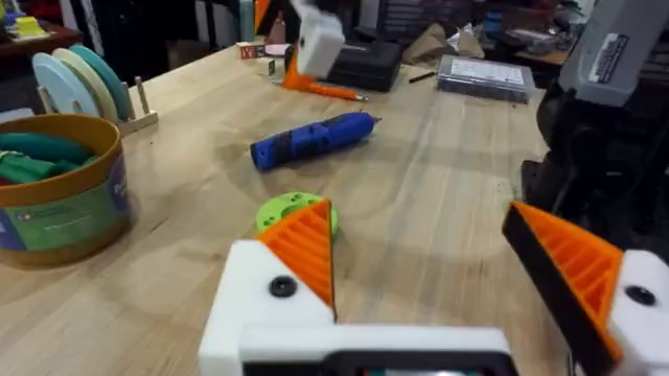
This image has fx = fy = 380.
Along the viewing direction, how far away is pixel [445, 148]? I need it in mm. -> about 601 millimetres
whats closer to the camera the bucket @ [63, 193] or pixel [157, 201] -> the bucket @ [63, 193]
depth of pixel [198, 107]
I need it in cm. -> about 67.1 centimetres
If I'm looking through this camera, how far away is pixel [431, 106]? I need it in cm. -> about 74.4 centimetres
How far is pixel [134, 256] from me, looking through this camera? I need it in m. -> about 0.377 metres
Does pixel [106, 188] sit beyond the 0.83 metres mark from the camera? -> no
